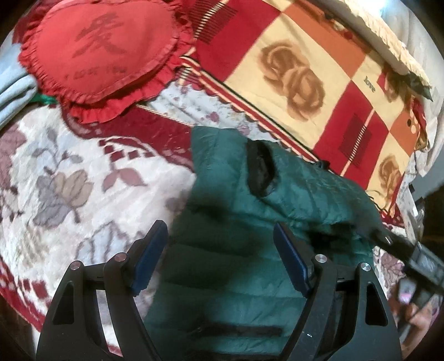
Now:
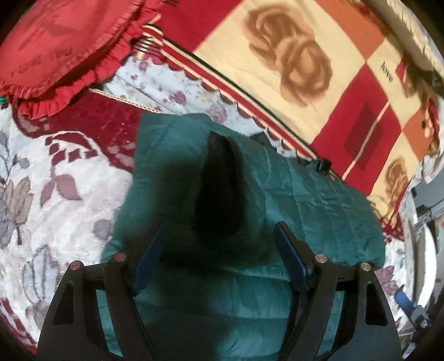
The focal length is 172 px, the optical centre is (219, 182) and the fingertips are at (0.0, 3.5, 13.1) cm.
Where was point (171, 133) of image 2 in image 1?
[221, 140]
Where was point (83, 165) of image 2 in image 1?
[144, 162]
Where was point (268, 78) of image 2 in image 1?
[278, 101]
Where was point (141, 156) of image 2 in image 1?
[202, 155]
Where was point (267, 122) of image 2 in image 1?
[279, 135]
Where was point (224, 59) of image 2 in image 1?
[246, 87]
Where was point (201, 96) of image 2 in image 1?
[230, 116]
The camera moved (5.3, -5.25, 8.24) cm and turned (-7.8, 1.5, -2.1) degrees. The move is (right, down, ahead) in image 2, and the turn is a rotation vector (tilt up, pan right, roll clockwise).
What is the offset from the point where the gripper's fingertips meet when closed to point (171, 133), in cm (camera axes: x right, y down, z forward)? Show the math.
Match in image 1: (221, 140)
Lens distortion: small
With the camera's turn undone = (221, 140) rotated by (7.8, -1.5, 2.1) degrees = (219, 114)
Disparity in x = 219 - 171 = 48 px
Pixels from centre = 219 - 219 = 0 px
Depth = (focal length × move right - pixels from centre × move ahead) / disparity = (172 × 5.3 - 0 × 8.24) / 48 = (911.6 - 0) / 48 = 911.6 / 48 = 19.0 cm
Right of the camera ≈ -5.6 cm
Down from the camera ≈ -5.7 cm
From the fingertips = (right, down, depth) - fingertips = (-5.6, -5.7, 19.0) - (0.0, 3.5, 13.1) = (-5.6, -9.2, 5.9) cm
Between the fingers? no
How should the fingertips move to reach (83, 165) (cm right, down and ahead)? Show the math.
Match in image 1: (144, 162)
Lens distortion: too large to triangulate
Depth by eye ≈ 18.0 cm
Right of the camera ≈ -18.6 cm
Down from the camera ≈ -2.3 cm
From the fingertips = (right, down, depth) - fingertips = (-18.6, -2.3, 18.0) - (0.0, 3.5, 13.1) = (-18.6, -5.8, 4.9) cm
Between the fingers? no
